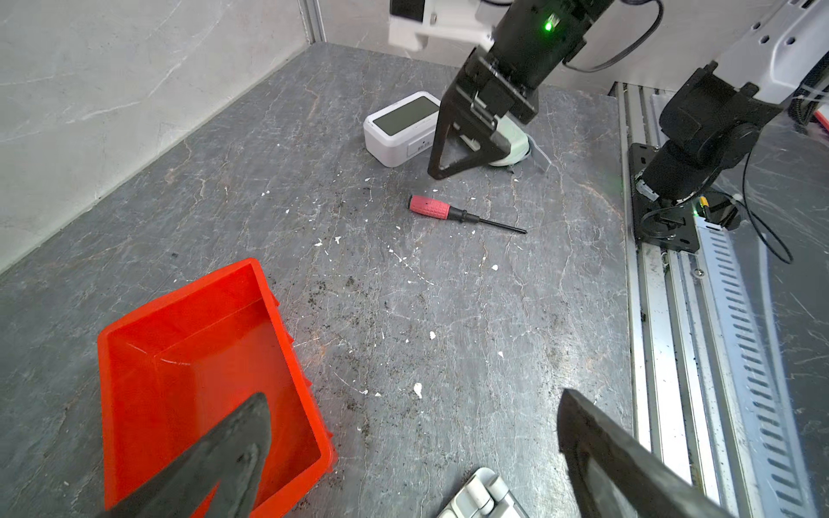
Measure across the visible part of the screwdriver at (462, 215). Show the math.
Physical size ≈ 15.8 cm
Opposite edges: (410, 201), (525, 233)
Apparent size = √((525 - 410)² + (233 - 201)²) = 119 px
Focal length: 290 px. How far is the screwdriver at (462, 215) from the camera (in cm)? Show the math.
Distance from the camera = focal length · physical size / apparent size = 290 · 15.8 / 119 = 38.5 cm
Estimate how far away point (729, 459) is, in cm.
24.5
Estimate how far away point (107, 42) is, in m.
0.418
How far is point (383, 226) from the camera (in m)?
0.392
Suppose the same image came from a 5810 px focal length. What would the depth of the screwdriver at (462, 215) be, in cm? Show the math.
Distance from the camera = focal length · physical size / apparent size = 5810 · 15.8 / 119 = 771.4 cm
